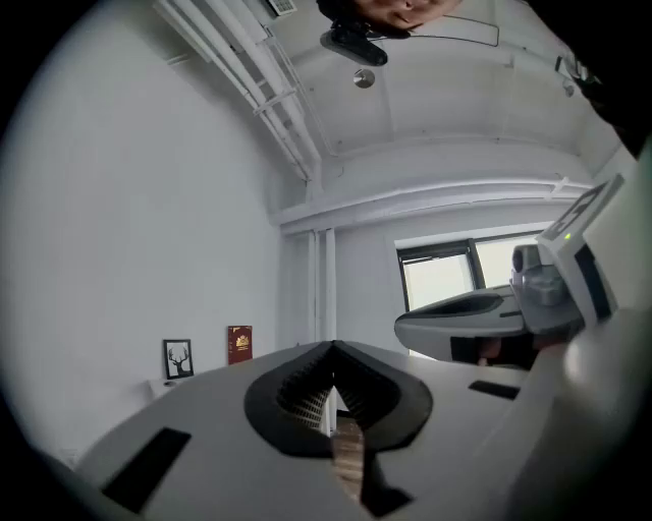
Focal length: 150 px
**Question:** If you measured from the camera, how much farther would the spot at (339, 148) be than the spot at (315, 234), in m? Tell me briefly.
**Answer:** 0.26 m.

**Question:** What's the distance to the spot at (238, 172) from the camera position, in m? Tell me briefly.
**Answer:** The depth is 1.13 m.

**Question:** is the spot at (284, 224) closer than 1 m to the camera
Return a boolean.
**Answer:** False

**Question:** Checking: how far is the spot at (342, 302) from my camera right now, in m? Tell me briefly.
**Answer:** Somewhere near 1.48 m.

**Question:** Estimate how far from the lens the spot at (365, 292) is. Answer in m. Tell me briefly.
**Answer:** Depth: 1.44 m.

